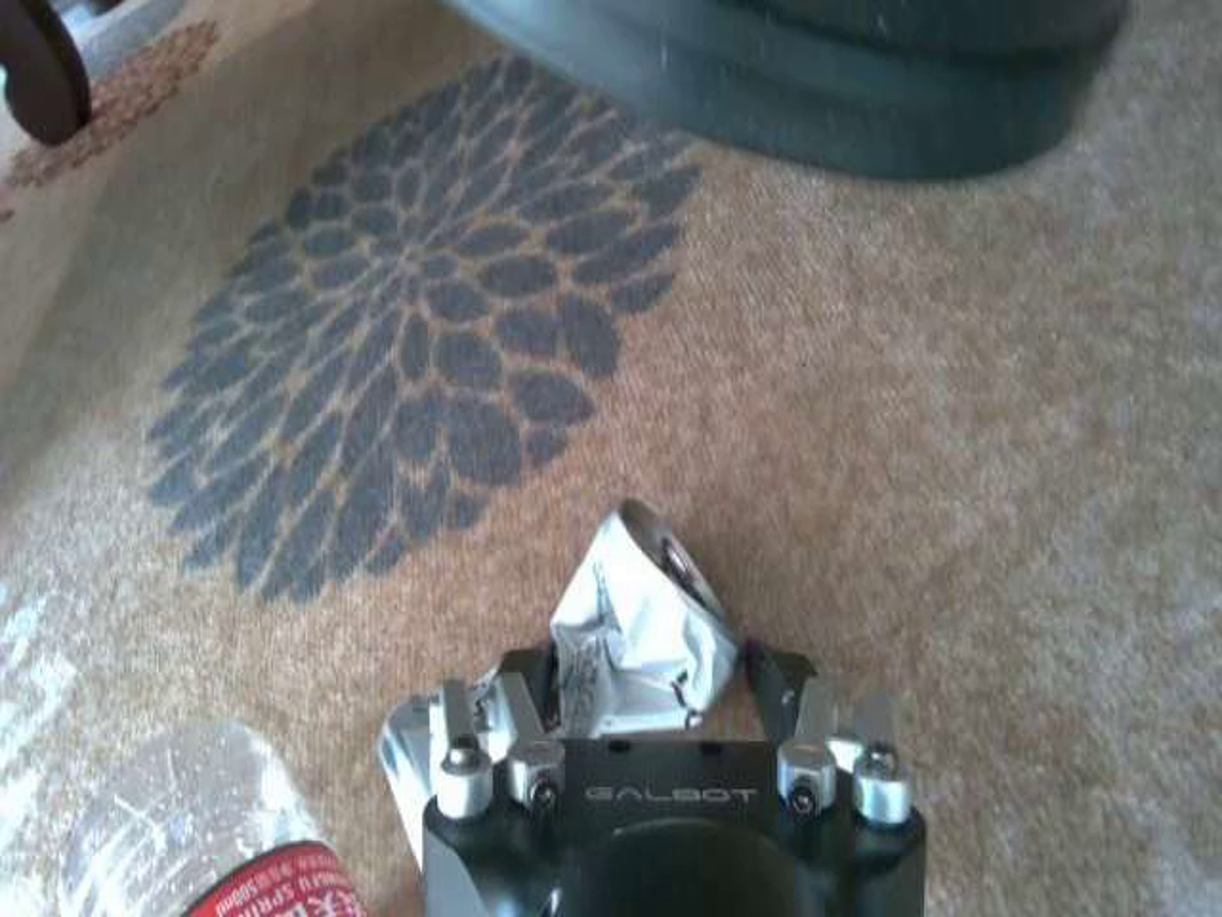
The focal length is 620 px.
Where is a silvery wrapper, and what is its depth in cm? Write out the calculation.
Position in the image: (646, 644)
Endpoints: (550, 627), (721, 607)
Span in pixels = sqrt((721 - 550)^2 + (627 - 607)^2) = 172 px
Physical span ≈ 5.7 cm
Depth = focal length * physical span / span in pixels = 620 * 5.7 / 172 = 20.5 cm
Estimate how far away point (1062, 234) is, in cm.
25.3
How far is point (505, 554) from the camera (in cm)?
26.4
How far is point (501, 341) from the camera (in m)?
0.332
